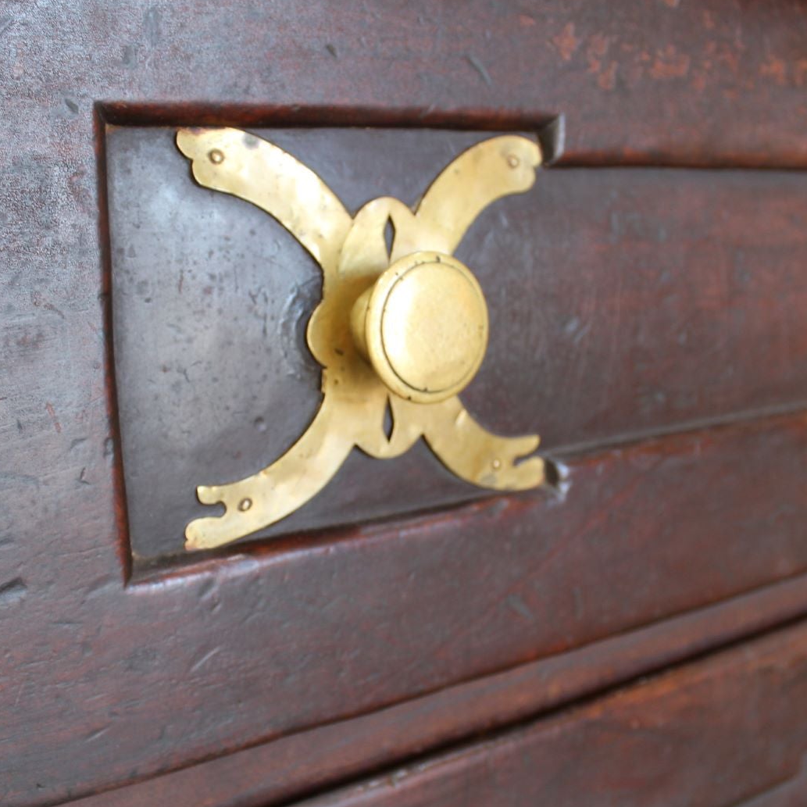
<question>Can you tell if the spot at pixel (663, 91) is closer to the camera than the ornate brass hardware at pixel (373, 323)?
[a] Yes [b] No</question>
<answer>b</answer>
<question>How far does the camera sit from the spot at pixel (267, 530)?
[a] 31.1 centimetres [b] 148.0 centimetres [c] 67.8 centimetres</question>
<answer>a</answer>
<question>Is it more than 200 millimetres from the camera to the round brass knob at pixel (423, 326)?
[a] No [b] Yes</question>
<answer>b</answer>
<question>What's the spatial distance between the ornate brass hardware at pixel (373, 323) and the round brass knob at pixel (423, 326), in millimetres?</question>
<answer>13 millimetres</answer>
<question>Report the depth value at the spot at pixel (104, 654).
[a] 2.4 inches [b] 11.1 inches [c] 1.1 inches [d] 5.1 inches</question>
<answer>b</answer>
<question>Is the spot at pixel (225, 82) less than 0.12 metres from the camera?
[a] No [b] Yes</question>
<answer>a</answer>
